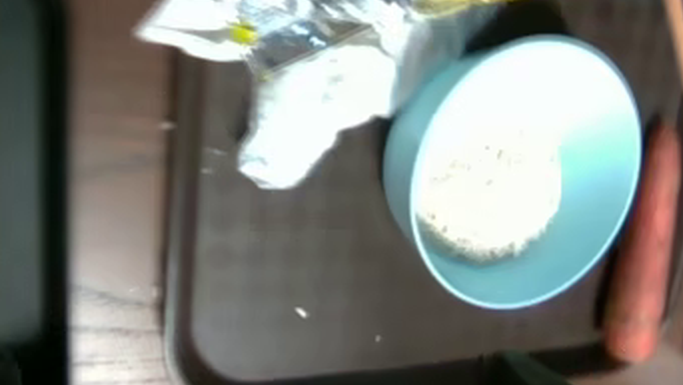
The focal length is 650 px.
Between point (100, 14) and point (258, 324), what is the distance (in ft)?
0.520

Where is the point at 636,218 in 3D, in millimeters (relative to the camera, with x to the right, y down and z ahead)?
(159, 13, 382)

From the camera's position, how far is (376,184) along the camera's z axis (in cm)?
31.6

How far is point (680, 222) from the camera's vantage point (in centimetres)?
40.5

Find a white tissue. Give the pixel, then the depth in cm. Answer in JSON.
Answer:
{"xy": [306, 122], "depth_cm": 27.3}

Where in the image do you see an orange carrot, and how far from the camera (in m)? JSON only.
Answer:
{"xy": [642, 254], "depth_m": 0.382}

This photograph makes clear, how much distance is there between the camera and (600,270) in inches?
15.60

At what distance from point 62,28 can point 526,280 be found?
24.0cm

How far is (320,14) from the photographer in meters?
0.245

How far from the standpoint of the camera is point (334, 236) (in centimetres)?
31.4

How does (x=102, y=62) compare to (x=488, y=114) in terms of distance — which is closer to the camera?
(x=102, y=62)

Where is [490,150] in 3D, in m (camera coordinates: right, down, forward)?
(0.070, -0.021, 0.324)

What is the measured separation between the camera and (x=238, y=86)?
27.4cm

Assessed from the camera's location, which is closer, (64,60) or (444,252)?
(64,60)

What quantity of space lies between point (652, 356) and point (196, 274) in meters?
0.305

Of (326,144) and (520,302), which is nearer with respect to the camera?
(326,144)

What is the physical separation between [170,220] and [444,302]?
0.509 ft

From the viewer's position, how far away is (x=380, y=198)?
1.049 ft

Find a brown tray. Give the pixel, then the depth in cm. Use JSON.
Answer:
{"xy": [282, 292], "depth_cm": 31.0}

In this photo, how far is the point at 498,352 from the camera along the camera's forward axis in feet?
1.245
